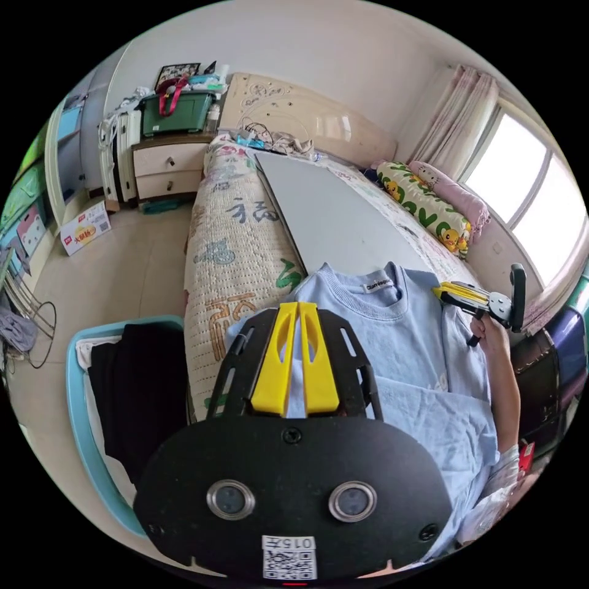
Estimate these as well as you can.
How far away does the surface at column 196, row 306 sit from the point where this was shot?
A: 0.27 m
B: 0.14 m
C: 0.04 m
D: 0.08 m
A
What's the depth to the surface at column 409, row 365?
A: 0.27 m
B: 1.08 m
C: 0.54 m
A
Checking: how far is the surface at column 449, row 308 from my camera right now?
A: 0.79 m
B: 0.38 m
B
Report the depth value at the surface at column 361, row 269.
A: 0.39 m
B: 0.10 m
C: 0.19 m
A
